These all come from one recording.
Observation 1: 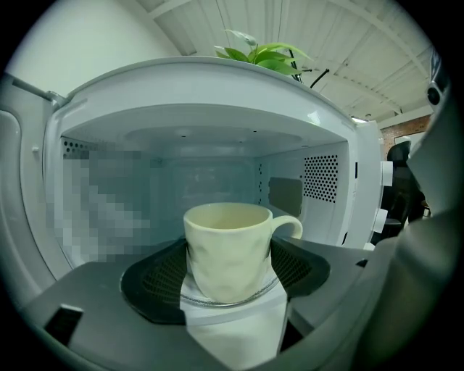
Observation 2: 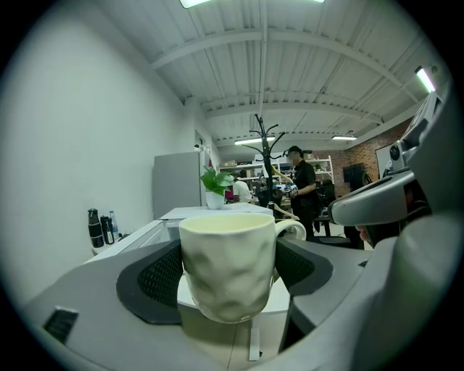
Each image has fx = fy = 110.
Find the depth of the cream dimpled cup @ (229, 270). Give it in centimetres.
7.0 centimetres
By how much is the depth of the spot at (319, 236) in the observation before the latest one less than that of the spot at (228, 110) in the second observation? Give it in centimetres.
199.3 centimetres
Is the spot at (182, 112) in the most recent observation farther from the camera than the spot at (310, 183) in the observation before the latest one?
yes
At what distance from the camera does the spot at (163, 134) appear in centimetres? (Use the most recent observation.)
115.5 centimetres
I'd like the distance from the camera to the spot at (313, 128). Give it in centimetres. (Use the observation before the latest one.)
8.0 centimetres
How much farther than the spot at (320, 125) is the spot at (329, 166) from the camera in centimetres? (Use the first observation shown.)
4.1 centimetres
